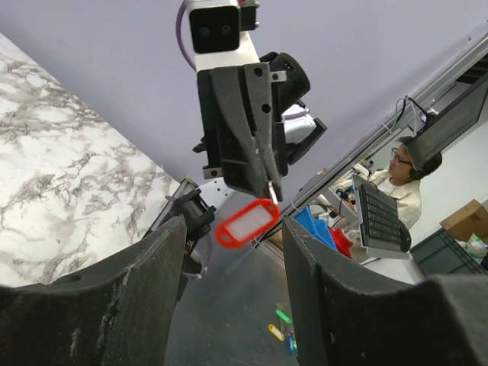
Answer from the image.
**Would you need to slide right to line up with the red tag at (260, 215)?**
Yep.

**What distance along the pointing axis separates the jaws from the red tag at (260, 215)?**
The red tag at (260, 215): 3 cm.

